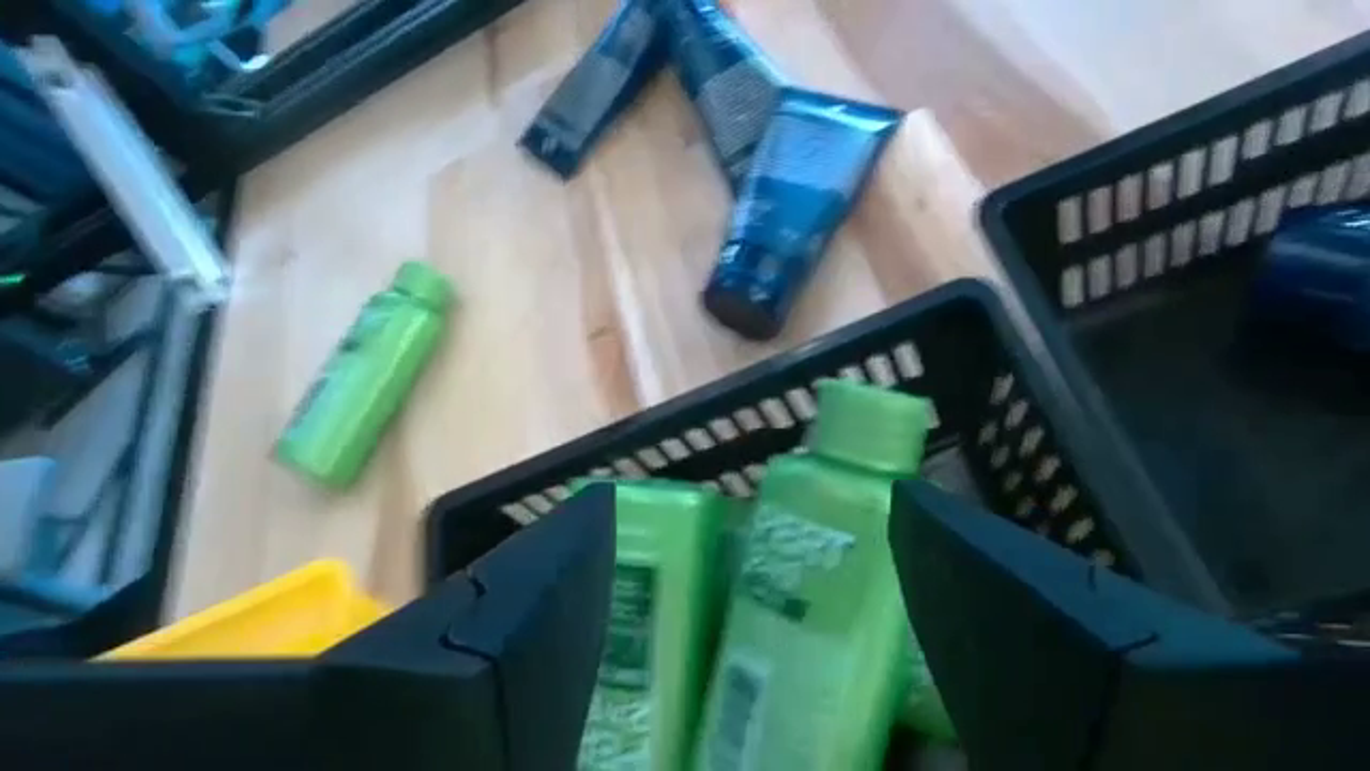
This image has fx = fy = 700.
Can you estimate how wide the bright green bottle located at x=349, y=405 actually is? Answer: 3.4 cm.
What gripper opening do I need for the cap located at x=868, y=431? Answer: 2.2 cm.
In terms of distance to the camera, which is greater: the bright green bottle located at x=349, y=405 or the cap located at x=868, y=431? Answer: The bright green bottle.
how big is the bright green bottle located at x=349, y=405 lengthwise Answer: 9.4 cm.
